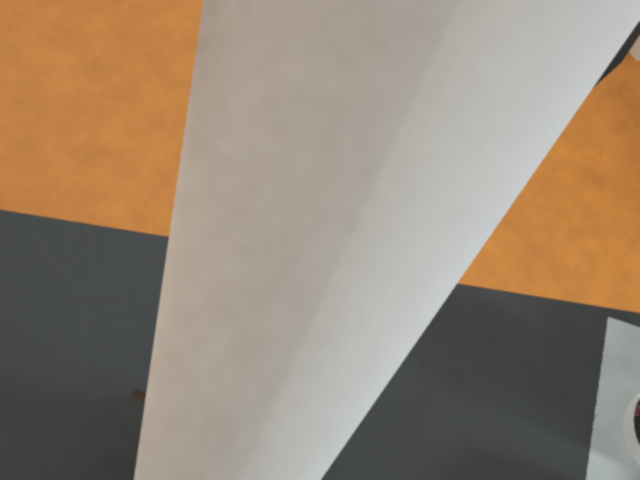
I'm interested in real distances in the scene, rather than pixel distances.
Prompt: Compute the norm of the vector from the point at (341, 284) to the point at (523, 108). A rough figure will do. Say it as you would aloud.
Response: sixty-one millimetres

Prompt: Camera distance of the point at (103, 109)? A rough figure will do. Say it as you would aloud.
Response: one thousand seven hundred forty-six millimetres

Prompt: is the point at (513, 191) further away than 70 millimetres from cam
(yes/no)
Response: yes

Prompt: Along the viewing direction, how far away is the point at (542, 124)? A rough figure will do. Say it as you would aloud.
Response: one hundred fifty-six millimetres

